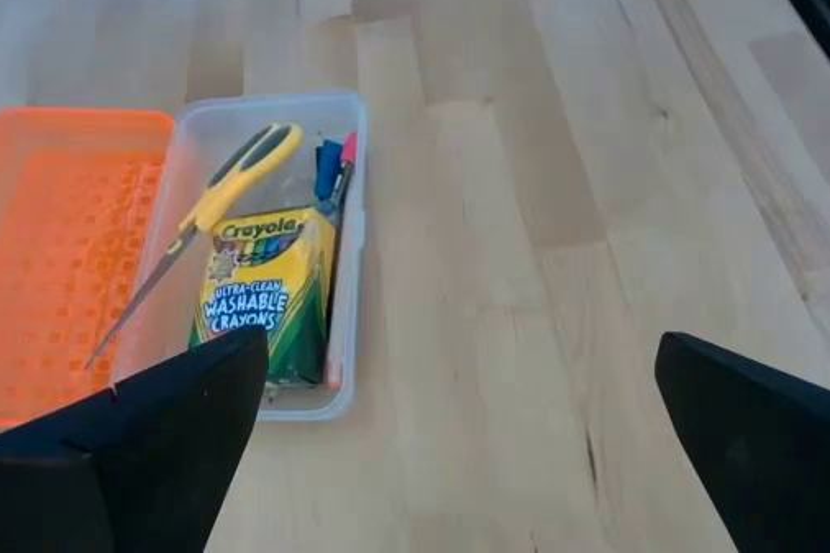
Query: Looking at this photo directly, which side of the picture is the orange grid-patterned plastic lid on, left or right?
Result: left
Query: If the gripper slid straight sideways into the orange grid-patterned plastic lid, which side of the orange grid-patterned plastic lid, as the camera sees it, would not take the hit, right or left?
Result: left
